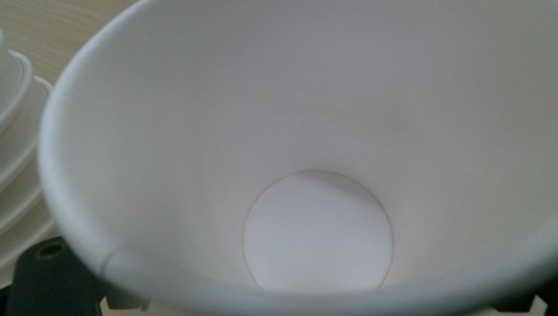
1. what's the real distance point (92, 35) to point (39, 235)
roughly 23.4 centimetres
2. Guess how far point (7, 219) is from the lens.
roughly 9.9 centimetres
3. What's the as-the-crow-flies distance from point (31, 27) to point (7, 219)?
roughly 29.6 centimetres
